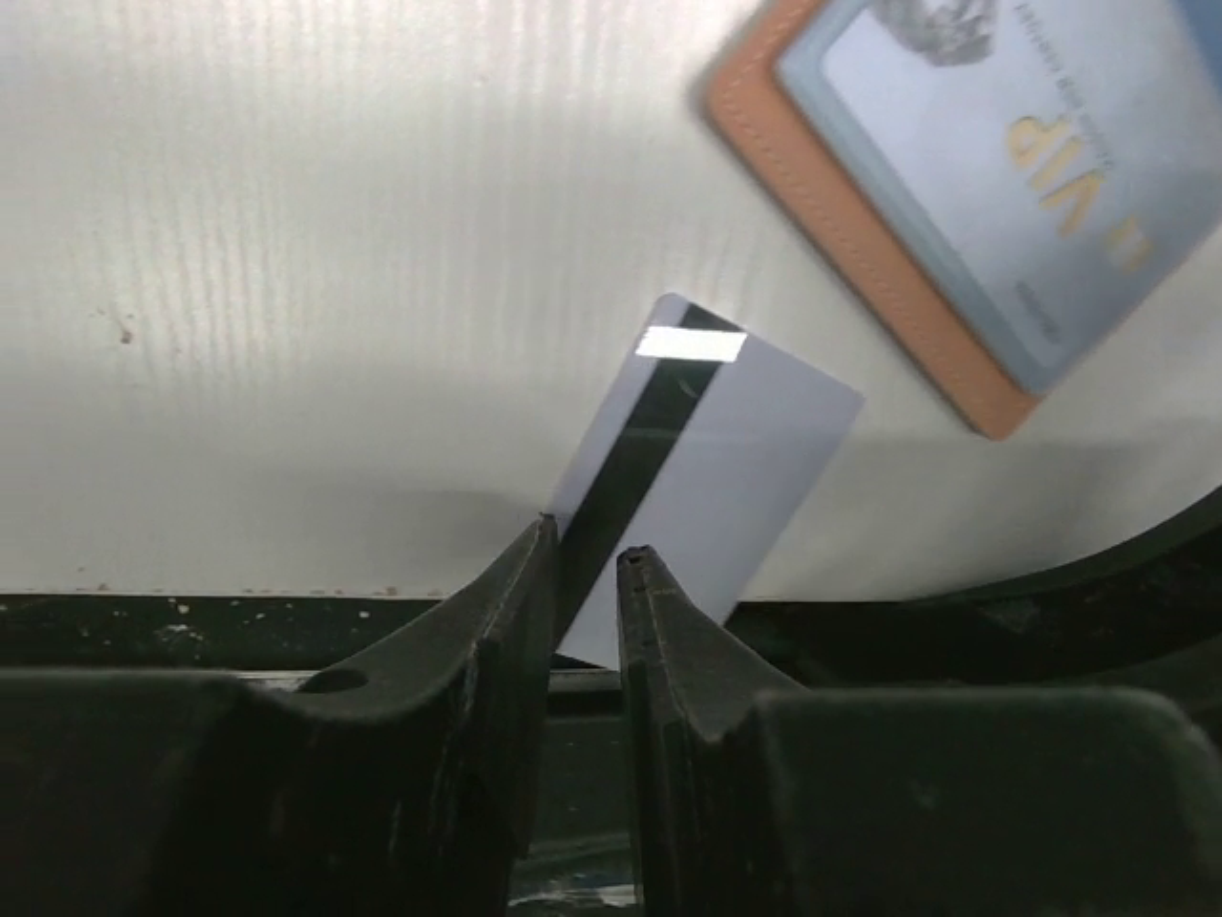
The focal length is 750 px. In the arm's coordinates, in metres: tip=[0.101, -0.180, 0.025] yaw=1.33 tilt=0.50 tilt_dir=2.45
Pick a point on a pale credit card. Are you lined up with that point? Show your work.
Pale credit card: pixel (1033, 142)
Where the gripper would land: (571, 529)
Offset right in the image ≈ 0.087 m
Offset up in the image ≈ 0.076 m
Image right, in the arm's axes = (cos(yaw), sin(yaw)) = (cos(1.33), sin(1.33)) = (0.238, 0.971)
Image up, in the arm's axes = (-sin(yaw), cos(yaw)) = (-0.971, 0.238)
Move = offset right × image right + offset up × image up = 0.087 × (0.238, 0.971) + 0.076 × (-0.971, 0.238) = (-0.053, 0.103) m
Target = tip + move = (0.101, -0.180) + (-0.053, 0.103) = (0.048, -0.077) m
Length of the move = √((-0.053)² + 0.103²) = 0.116 m
Lined up (within 0.02 m)? 0.116 ≥ 0.02, so no
